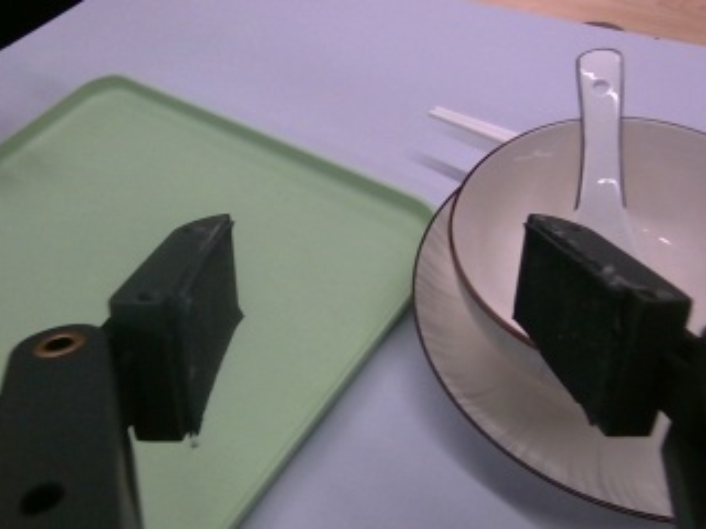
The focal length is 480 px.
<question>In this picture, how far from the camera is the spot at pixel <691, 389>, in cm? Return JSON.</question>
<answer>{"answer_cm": 7.2}</answer>
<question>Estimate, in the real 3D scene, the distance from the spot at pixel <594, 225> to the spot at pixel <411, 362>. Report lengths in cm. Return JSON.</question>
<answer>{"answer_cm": 10.0}</answer>
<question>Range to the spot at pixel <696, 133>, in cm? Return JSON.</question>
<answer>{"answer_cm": 18.3}</answer>
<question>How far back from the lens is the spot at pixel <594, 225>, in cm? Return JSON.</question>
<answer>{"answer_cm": 19.6}</answer>
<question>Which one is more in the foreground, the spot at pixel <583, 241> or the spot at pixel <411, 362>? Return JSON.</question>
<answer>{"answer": "spot at pixel <583, 241>"}</answer>
